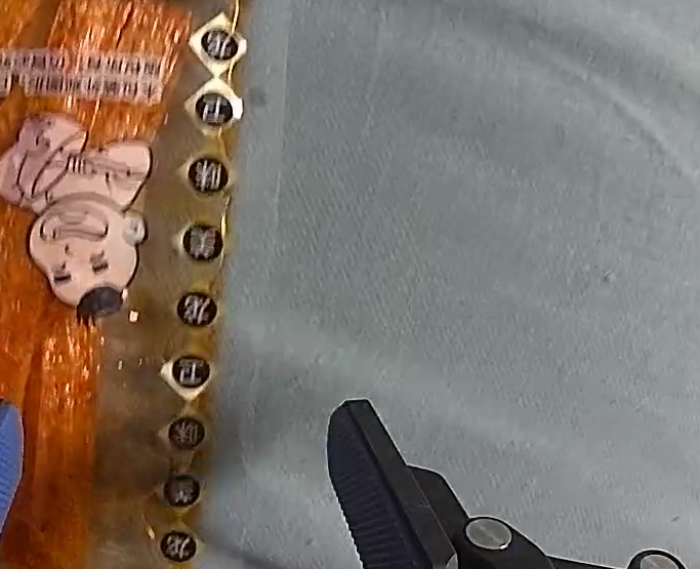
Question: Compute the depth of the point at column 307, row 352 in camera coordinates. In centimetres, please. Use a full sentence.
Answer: From the viewpoint of this photo, the point at column 307, row 352 is 14 cm away.

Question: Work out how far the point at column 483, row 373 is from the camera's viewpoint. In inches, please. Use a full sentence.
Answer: The point at column 483, row 373 lies at roughly 6 in from the camera.

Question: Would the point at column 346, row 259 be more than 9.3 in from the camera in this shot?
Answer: no

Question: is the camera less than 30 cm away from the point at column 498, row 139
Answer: yes

